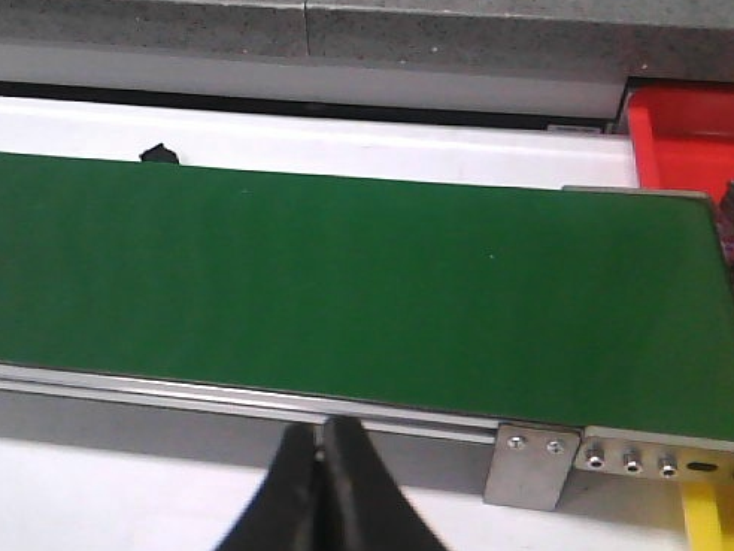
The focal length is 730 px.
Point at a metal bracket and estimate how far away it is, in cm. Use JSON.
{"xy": [531, 459], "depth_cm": 31.4}
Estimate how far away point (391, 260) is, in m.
0.37
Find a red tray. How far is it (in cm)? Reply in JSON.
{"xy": [691, 133], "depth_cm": 51.8}
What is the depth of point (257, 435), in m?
0.38
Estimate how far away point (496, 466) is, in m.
0.32
